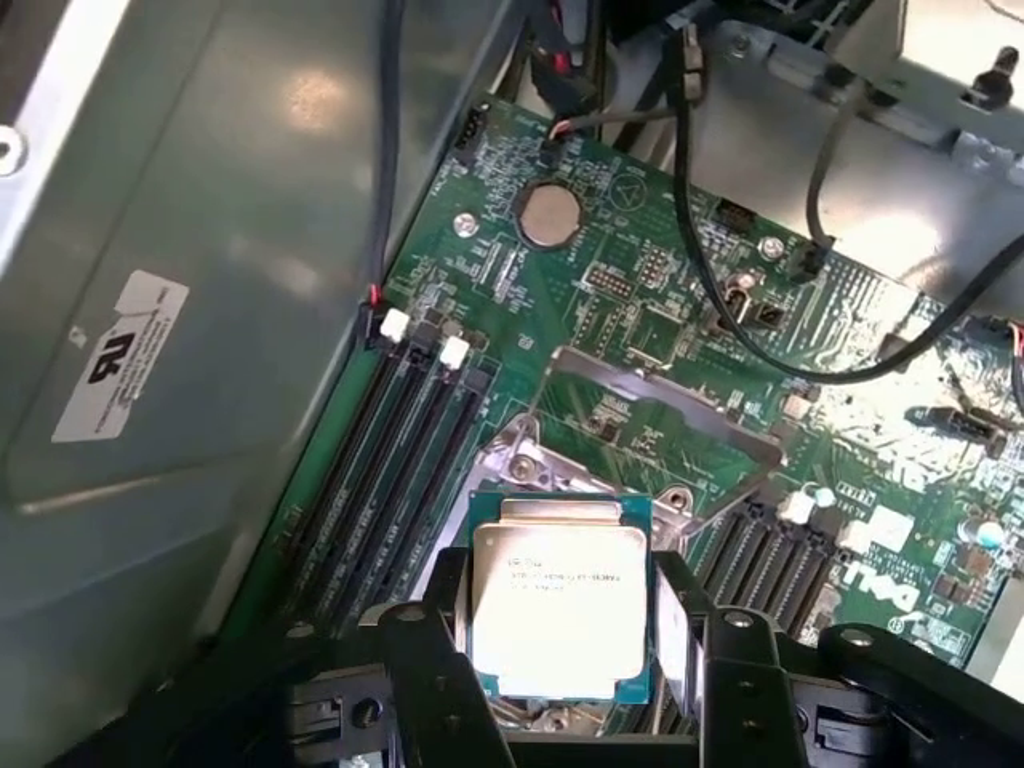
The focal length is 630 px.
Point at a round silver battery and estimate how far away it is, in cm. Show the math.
Position in the image: (549, 212)
Endpoints: (550, 184), (550, 247)
Span in pixels = 247 − 184 = 63 px
Actual span ≈ 2.0 cm
Depth = focal length × actual span / span in pixels = 630 × 2.0 / 63 = 20.0 cm
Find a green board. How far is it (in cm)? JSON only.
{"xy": [642, 271], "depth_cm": 20.9}
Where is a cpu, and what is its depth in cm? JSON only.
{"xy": [556, 615], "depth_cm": 13.8}
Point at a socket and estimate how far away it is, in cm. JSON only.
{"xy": [536, 477], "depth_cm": 20.5}
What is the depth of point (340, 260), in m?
0.174
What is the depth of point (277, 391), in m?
0.175
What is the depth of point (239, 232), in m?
0.120
